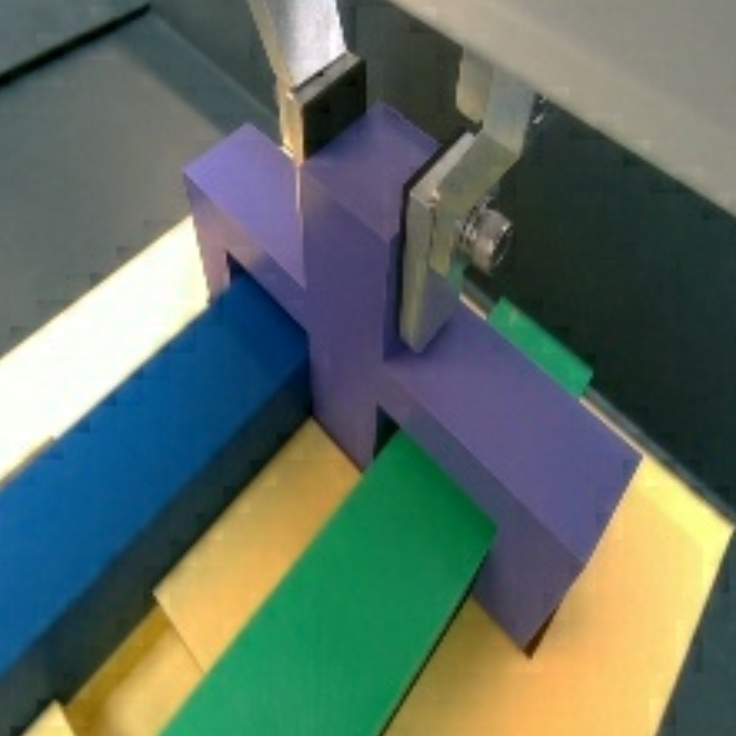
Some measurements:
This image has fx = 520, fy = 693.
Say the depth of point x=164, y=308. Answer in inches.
~8.3 inches
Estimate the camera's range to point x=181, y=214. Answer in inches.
~12.4 inches
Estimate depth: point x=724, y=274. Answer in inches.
~8.6 inches
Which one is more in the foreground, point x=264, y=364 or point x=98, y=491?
point x=98, y=491
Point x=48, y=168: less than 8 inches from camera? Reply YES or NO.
NO
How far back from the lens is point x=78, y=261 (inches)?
~11.4 inches
